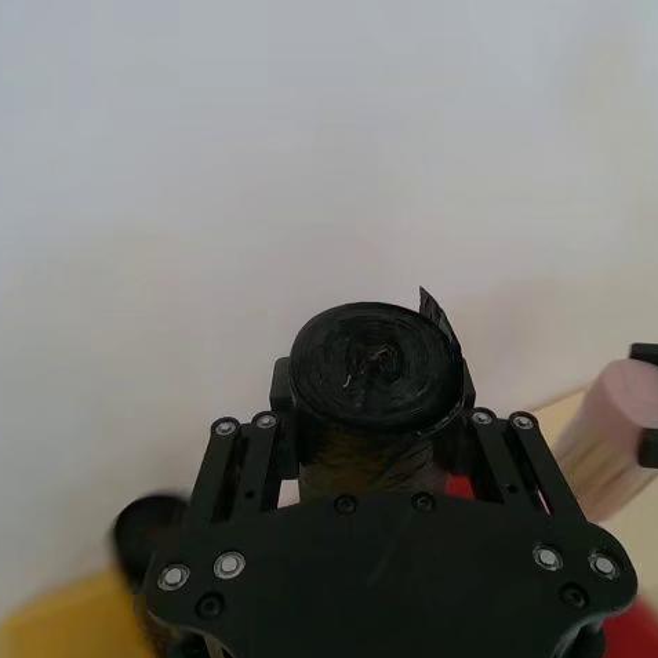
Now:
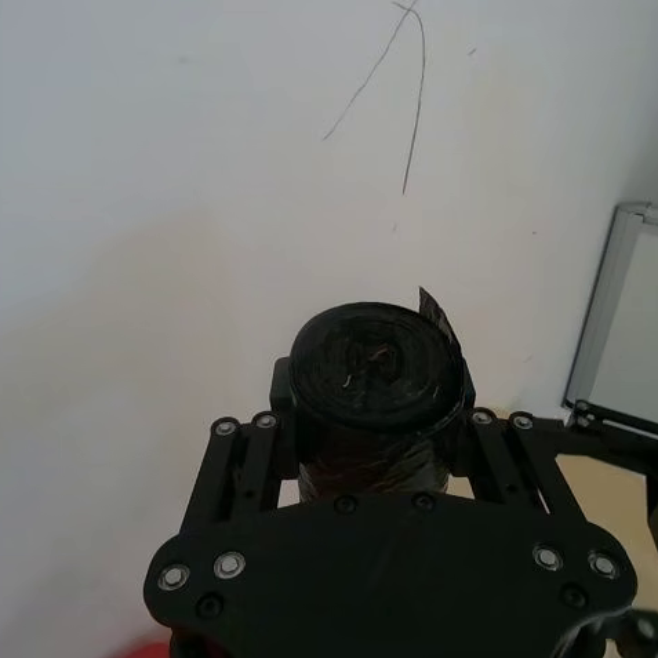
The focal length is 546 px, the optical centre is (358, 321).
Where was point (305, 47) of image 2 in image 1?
[648, 29]
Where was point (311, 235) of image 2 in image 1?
[620, 169]
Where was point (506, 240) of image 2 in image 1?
out of view
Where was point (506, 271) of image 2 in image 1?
out of view
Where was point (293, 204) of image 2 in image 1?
[614, 144]
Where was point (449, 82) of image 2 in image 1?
out of view
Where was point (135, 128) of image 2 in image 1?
[541, 83]
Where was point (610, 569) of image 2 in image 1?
on the gripper
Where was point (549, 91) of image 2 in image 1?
out of view
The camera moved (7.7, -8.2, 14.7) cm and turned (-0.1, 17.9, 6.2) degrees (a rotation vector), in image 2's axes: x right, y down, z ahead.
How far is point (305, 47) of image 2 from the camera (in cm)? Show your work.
Same point in image 1: (648, 29)
Lens distortion: small
Corrected for the turn = (648, 29) rotated by (0.1, -17.9, -6.2) degrees = (427, 38)
Disparity in x = 427 − 305 = 122 px
Pixels from centre = 427 − 358 = 69 px
Depth = (focal length × move right − pixels from centre × move ahead) ÷ disparity = (546 × 7.7 − 69 × 14.7) ÷ 122 = (4204.2 − 1014.3) ÷ 122 = 3189.9 ÷ 122 = 26.1 cm
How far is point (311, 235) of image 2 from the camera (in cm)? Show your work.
Same point in image 1: (620, 169)
Lens distortion: small
Corrected for the turn = (620, 169) rotated by (0.1, -17.9, -6.2) degrees = (417, 165)
Disparity in x = 417 − 311 = 106 px
Pixels from centre = 417 − 358 = 59 px
Depth = (focal length × move right − pixels from centre × move ahead) ÷ disparity = (546 × 7.7 − 59 × 14.7) ÷ 106 = (4204.2 − 867.3) ÷ 106 = 3336.9 ÷ 106 = 31.5 cm
